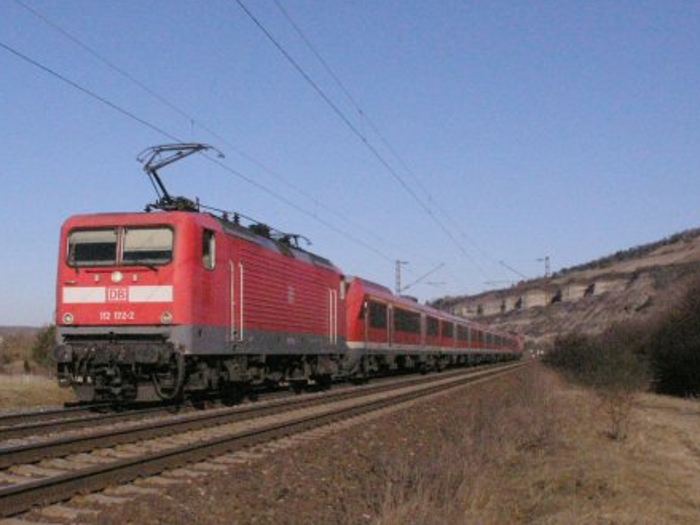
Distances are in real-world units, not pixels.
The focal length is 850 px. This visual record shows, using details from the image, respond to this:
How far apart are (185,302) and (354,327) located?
13901 mm

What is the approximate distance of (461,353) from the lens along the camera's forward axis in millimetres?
51689

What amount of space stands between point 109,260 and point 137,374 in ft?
6.65

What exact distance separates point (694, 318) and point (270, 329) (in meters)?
26.7

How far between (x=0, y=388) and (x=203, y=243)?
14560 millimetres

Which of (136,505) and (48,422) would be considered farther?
(48,422)

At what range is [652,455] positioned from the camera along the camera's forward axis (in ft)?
47.3

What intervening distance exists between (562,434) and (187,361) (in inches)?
255

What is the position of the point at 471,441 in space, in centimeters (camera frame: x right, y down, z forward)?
(175, 259, 1230)

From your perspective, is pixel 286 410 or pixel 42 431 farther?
pixel 286 410

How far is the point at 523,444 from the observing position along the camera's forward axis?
42.5 feet

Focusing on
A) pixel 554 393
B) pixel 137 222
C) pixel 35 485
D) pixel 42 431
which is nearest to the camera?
pixel 35 485

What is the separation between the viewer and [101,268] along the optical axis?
14.6 meters

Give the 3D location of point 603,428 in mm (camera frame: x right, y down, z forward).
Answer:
(4883, 3219, 16541)

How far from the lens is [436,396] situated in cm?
2384

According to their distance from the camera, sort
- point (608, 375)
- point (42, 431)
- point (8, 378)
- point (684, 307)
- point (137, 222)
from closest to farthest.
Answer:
point (42, 431)
point (137, 222)
point (608, 375)
point (8, 378)
point (684, 307)

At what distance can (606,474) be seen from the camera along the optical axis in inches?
401

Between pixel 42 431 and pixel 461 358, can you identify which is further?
pixel 461 358

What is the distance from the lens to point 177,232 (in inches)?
567

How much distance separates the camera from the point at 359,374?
29075 mm

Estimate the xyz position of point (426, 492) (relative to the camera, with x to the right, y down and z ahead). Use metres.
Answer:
(0.74, 2.24, 8.24)

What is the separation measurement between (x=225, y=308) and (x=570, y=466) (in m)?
7.49

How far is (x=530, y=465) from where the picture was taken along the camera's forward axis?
10706mm
